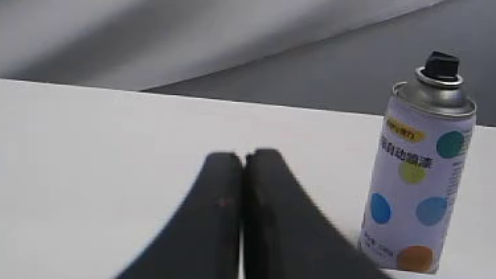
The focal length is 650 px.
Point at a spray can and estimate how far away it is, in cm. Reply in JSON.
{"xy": [421, 184], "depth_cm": 44.3}
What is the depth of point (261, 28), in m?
0.956
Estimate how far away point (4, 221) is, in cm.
47.5
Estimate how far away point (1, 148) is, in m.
0.570
